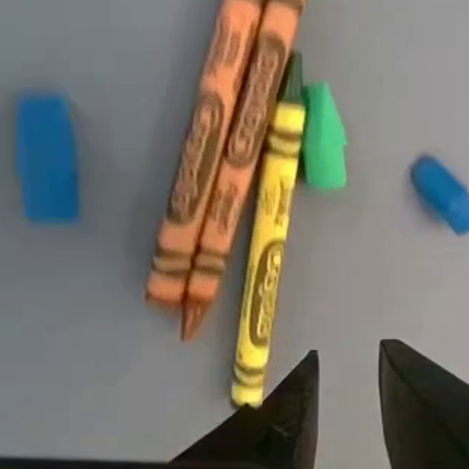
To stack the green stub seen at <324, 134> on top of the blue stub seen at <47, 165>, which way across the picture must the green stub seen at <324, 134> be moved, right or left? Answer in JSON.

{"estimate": "left"}

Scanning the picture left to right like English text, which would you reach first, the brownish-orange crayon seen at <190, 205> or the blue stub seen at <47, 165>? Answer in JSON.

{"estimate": "the blue stub"}

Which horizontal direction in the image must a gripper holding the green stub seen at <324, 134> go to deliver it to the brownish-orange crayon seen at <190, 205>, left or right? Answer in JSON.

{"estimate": "left"}

